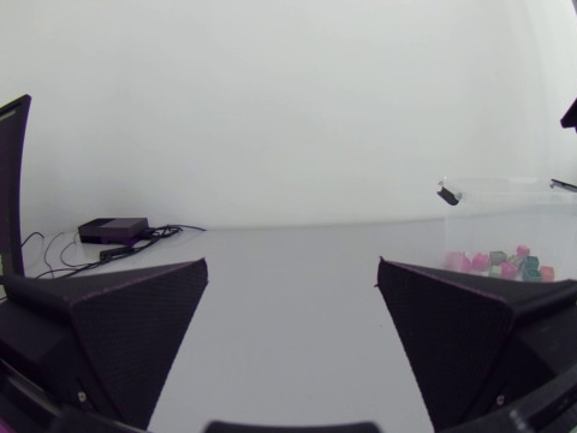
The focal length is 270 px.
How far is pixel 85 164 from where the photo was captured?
808 millimetres

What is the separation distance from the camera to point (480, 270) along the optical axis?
351mm

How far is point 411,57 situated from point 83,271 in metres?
1.076

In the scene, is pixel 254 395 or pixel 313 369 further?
pixel 313 369

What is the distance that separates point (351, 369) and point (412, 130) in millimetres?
684

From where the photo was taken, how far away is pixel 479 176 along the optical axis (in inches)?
29.03

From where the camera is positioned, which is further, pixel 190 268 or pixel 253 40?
pixel 253 40

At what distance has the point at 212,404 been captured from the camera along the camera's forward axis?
23.1 cm

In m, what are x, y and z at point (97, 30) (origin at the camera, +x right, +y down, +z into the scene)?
(-0.738, -0.688, 0.664)

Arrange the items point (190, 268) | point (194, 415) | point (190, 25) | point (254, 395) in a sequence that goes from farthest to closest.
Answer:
point (190, 25) > point (254, 395) > point (194, 415) > point (190, 268)

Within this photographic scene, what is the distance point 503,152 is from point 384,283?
3.136 feet

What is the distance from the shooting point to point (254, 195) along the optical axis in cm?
80.0

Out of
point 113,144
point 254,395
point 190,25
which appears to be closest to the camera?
point 254,395

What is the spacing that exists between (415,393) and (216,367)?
9.00 inches

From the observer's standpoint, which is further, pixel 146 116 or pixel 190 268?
pixel 146 116

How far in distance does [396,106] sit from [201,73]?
589mm

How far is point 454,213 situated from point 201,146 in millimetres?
689

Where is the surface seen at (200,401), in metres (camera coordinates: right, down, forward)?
(-0.095, 0.201, 0.235)

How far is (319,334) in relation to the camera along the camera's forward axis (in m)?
0.347

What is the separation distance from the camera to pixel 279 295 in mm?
455

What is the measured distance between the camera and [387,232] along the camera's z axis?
2.321ft

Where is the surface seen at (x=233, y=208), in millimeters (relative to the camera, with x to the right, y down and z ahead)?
(-166, -23, 814)

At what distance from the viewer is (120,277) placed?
0.064m
